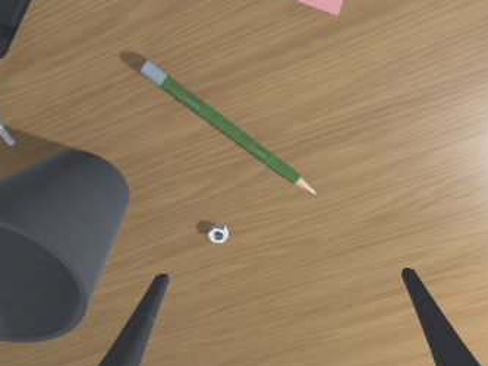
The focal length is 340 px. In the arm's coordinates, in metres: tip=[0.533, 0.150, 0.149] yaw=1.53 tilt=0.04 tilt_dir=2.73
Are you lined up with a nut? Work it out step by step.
Nut: pixel (219, 236)
Going straight down, the gripper lands at: (281, 156)
Gap right in the picture ≈ -0.049 m
Gap up in the picture ≈ -0.065 m
Picture right, in the arm's axes = (cos(yaw), sin(yaw)) = (cos(1.53), sin(1.53)) = (0.041, 0.999)
Picture up, in the arm's axes = (-sin(yaw), cos(yaw)) = (-0.999, 0.041)
Move = gap right × picture right + gap up × picture up = -0.049 × (0.041, 0.999) + (-0.065) × (-0.999, 0.041) = (0.063, -0.052) m
Goal = tip + move = (0.533, 0.150) + (0.063, -0.052) = (0.596, 0.098) m
Distance to move = √(0.063² + (-0.052)²) = 0.082 m
Lined up (within 0.02 m)? 0.082 ≥ 0.02, so no
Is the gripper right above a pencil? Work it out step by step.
Pencil: pixel (220, 123)
Going straight down, the gripper lands at: (281, 156)
Gap right in the picture ≈ -0.037 m
Gap up in the picture ≈ 0.027 m
Picture right, in the arm's axes = (cos(yaw), sin(yaw)) = (cos(1.53), sin(1.53)) = (0.041, 0.999)
Picture up, in the arm's axes = (-sin(yaw), cos(yaw)) = (-0.999, 0.041)
Move = gap right × picture right + gap up × picture up = -0.037 × (0.041, 0.999) + 0.027 × (-0.999, 0.041) = (-0.028, -0.036) m
Goal = tip + move = (0.533, 0.150) + (-0.028, -0.036) = (0.505, 0.114) m
Distance to move = √((-0.028)² + (-0.036)²) = 0.046 m
Lined up (within 0.02 m)? 0.046 ≥ 0.02, so no
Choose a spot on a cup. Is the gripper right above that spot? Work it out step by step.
Cup: pixel (12, 268)
Going straight down, the gripper lands at: (281, 156)
Gap right in the picture ≈ -0.161 m
Gap up in the picture ≈ -0.044 m
Picture right, in the arm's axes = (cos(yaw), sin(yaw)) = (cos(1.53), sin(1.53)) = (0.041, 0.999)
Picture up, in the arm's axes = (-sin(yaw), cos(yaw)) = (-0.999, 0.041)
Move = gap right × picture right + gap up × picture up = -0.161 × (0.041, 0.999) + (-0.044) × (-0.999, 0.041) = (0.037, -0.163) m
Goal = tip + move = (0.533, 0.150) + (0.037, -0.163) = (0.570, -0.013) m
Distance to move = √(0.037² + (-0.163)²) = 0.167 m
Lined up (within 0.02 m)? 0.167 ≥ 0.02, so no
